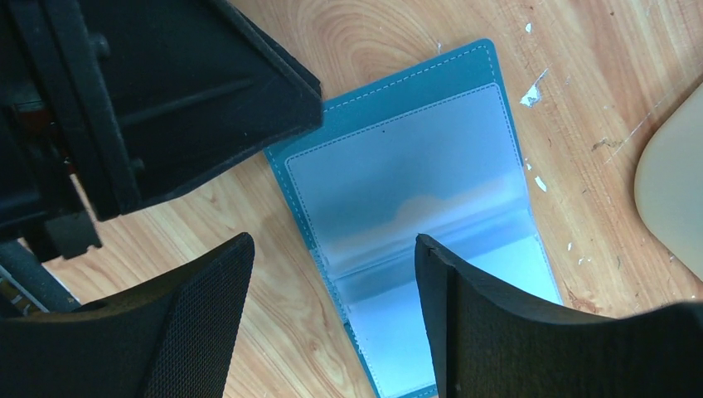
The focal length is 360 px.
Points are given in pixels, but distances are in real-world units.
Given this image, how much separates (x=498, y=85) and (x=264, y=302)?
144 mm

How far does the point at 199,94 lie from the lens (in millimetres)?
97

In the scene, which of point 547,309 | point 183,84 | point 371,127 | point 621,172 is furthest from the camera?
point 621,172

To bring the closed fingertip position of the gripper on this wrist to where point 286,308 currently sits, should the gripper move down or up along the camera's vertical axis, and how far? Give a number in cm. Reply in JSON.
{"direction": "down", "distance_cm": 3.5}

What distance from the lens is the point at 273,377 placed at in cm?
18.2

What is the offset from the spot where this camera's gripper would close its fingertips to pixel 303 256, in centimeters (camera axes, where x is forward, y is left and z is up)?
(1.8, 1.5, -0.9)

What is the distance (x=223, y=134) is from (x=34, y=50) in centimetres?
5.3

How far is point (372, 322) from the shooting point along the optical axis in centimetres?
17.5

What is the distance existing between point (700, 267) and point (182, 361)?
222mm

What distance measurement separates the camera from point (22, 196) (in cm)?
6.3

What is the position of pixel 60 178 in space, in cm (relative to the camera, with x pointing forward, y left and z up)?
(7.1, 5.8, 0.4)

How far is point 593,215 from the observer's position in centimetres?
17.6

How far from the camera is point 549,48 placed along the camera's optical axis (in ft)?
0.51

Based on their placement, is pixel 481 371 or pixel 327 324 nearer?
pixel 481 371

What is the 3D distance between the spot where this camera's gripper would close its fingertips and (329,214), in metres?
0.02

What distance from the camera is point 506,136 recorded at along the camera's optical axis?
15.4cm

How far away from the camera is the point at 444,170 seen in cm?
15.6

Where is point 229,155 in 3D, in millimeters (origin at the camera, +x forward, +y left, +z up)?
(111, 37, 13)

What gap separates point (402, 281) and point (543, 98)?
10.6 cm

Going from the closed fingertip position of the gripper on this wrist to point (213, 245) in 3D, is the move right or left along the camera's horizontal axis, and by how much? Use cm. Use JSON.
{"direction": "left", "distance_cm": 5.6}

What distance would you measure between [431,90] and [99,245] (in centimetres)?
12.7

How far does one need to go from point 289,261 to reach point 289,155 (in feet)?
0.17

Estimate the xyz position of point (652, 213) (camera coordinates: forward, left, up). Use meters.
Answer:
(0.161, -0.139, -0.008)

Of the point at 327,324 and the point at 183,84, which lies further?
the point at 327,324

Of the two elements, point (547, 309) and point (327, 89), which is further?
point (327, 89)

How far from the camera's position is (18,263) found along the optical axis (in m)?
0.16

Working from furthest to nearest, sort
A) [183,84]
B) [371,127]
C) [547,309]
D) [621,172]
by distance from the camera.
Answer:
[621,172] → [371,127] → [183,84] → [547,309]
